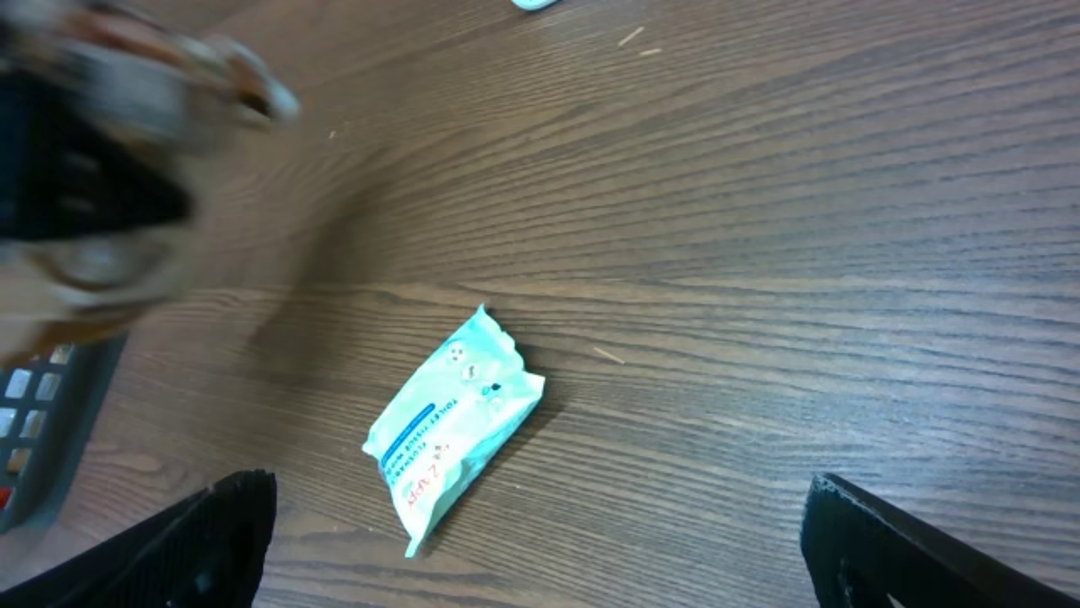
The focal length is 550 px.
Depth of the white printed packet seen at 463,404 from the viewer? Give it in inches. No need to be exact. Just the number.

12

